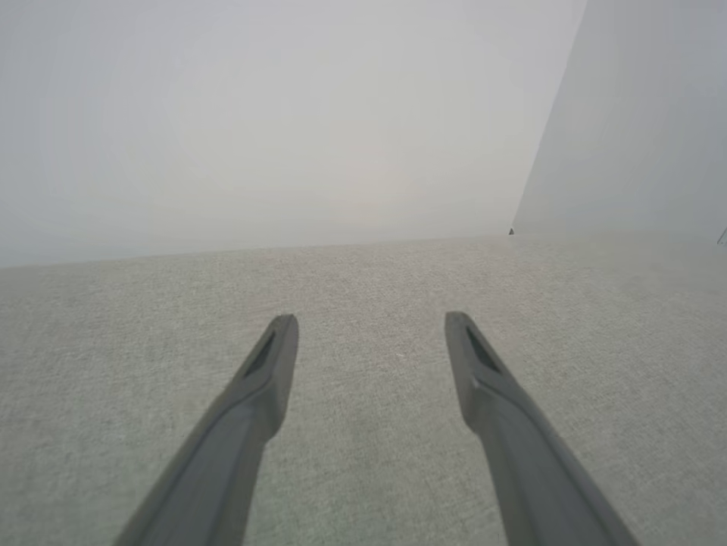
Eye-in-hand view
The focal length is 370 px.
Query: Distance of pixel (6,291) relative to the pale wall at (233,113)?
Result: I get 30.8 centimetres.
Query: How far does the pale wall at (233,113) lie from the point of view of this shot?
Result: Roughly 46.3 centimetres from the viewpoint.
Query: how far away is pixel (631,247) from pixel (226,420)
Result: roughly 50.9 centimetres
